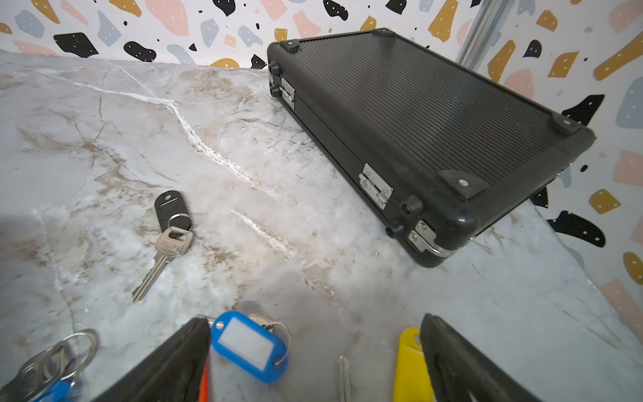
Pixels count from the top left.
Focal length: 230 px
Input: TCP to the yellow tag, side/vertical/depth components?
Output: 5.7cm right, then 5.6cm down, then 2.0cm forward.
Input: Find the left/right offset of the closed black case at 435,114 relative to the tips of the gripper.
Output: 10.3cm right.
Input: If the jaws kept going straight ahead, would they pass within 3cm of the blue-tagged key at 248,344? Yes or no?
Output: No.
Input: Sideways move to line up with the black-tagged key at 167,237, please.
Output: 11.8cm left.
